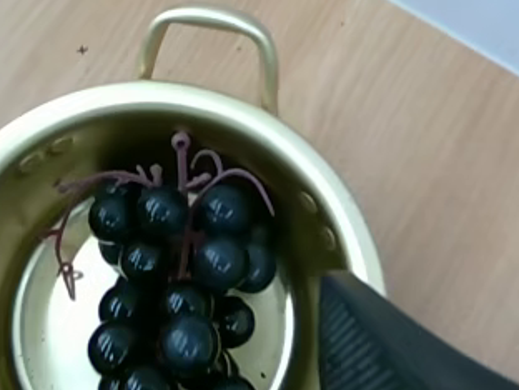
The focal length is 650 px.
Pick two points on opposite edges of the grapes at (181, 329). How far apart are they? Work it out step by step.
True size ≈ 6.5 cm
Opposite edges: (90, 338), (255, 322)
Apparent size = √((255 - 90)² + (338 - 322)²) = 166 px
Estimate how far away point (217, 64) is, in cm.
33.0
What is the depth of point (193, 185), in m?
0.270
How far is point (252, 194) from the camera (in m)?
0.272
